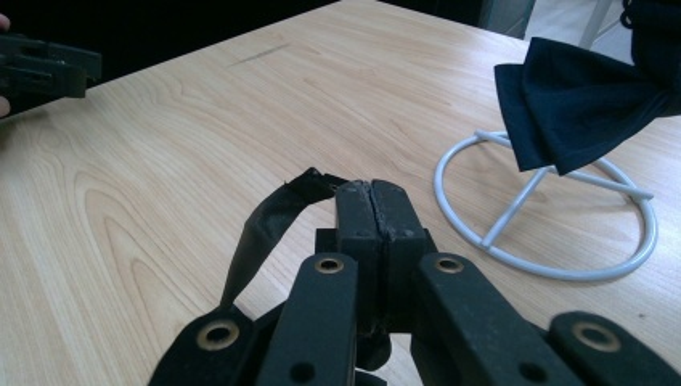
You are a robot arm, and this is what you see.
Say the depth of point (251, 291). Looks like 0.195 m.
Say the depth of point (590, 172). Looks like 0.252 m.
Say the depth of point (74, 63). Looks like 0.323 m.
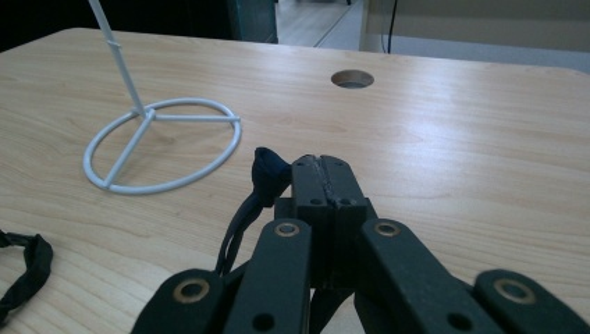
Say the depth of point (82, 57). Looks like 0.442 m.
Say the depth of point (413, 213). Looks like 0.203 m.
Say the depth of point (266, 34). Looks like 1.875 m.
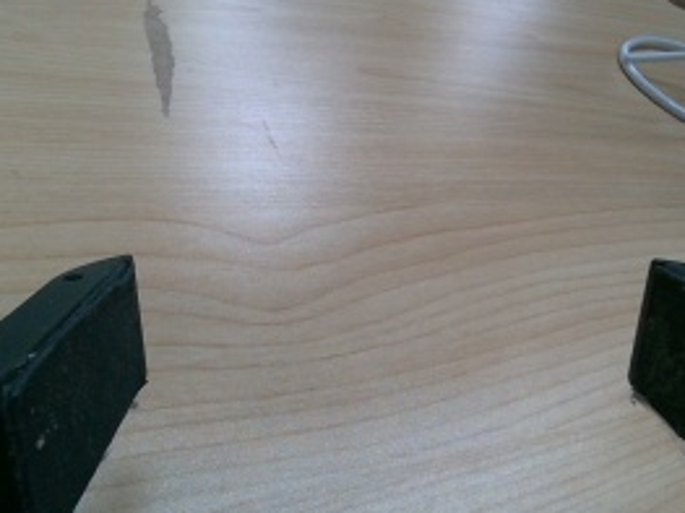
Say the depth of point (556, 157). Looks like 0.251 m.
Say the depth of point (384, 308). Looks like 0.161 m.
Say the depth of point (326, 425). Looks like 0.130 m.
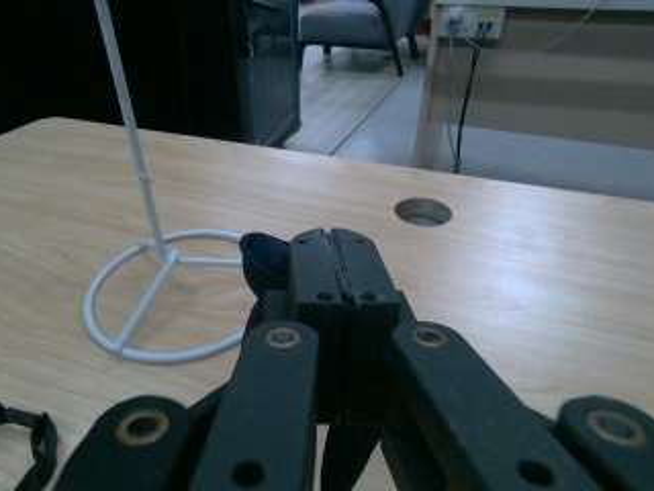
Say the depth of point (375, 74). Looks like 3.151 m.
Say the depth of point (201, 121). Looks like 1.485 m.
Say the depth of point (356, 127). Looks like 2.330 m.
